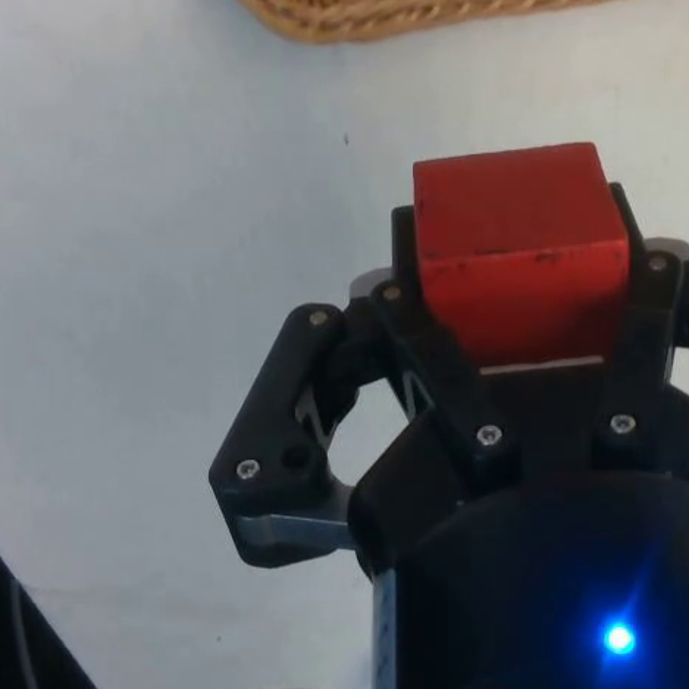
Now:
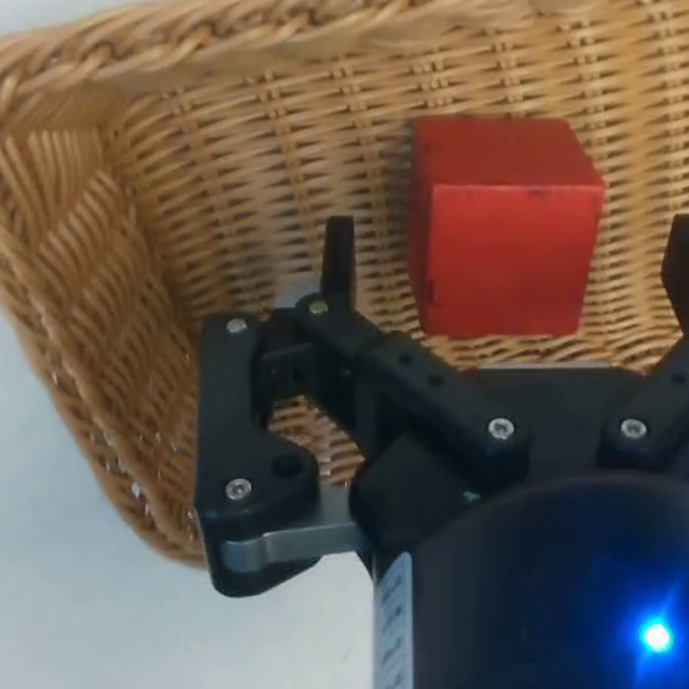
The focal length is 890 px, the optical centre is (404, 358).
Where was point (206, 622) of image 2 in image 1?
[265, 210]
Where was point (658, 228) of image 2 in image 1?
out of view
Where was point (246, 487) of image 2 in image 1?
moved
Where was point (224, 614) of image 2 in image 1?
[283, 203]
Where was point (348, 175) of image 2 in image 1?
out of view
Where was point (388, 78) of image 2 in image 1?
out of view
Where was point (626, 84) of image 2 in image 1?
out of view
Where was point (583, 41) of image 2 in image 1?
out of view
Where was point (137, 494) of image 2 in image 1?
out of view
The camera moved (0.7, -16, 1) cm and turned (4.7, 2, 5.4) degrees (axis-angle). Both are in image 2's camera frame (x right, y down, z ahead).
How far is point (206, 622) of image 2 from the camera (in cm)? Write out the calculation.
Same point in image 1: (265, 210)
Lens distortion: small
Without the rotation = (265, 210) rotated by (-4.7, -2, -5.4) degrees = (225, 298)
Disparity in y = 298 - 622 = -324 px
Pixels from centre = 298 - 358 = -60 px
Depth = (focal length * move down - pixels from centre * move ahead) / disparity = (890 * (-16) - (-60) * 1) / (-324) = (-14240 - (-60)) / (-324) = -14180 / (-324) = 43.8 cm
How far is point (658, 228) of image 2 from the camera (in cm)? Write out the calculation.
Same point in image 1: out of view, so can't triangulate
Depth: about 31.9 cm
